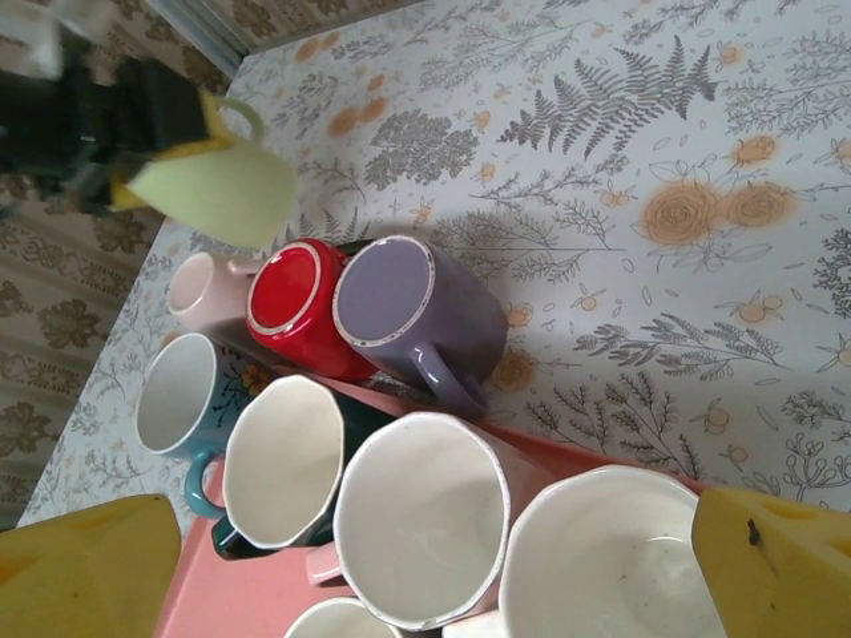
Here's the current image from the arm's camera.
Suppose the picture is reflected across a vertical line. Would the red mug seen at (290, 293) then sit to the left or right of the pink mug seen at (435, 491)? Format: JSON -> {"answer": "right"}
Would 'it's to the right of the red mug seen at (290, 293)' be a correct hint for locating the pink mug seen at (435, 491) in this photo? Format: JSON -> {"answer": "yes"}
Pushing a blind up over this picture from the bottom, which disappears first: the pink mug seen at (435, 491) or the purple mug seen at (412, 309)? Format: JSON -> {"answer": "the pink mug"}
If the goal is to get the tray seen at (253, 598) nearer the photo's vertical midline, should I tap its right or left side? Format: JSON -> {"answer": "left"}
